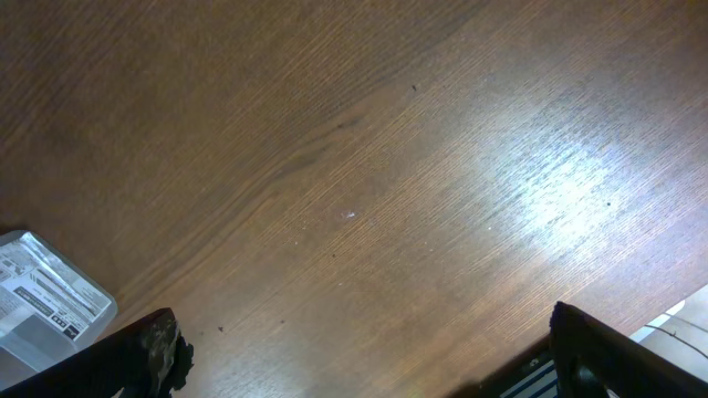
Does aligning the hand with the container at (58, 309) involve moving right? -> no
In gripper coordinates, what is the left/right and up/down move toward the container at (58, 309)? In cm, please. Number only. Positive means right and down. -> -23.1, 12.4
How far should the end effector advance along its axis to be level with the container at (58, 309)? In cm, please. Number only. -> 14.4
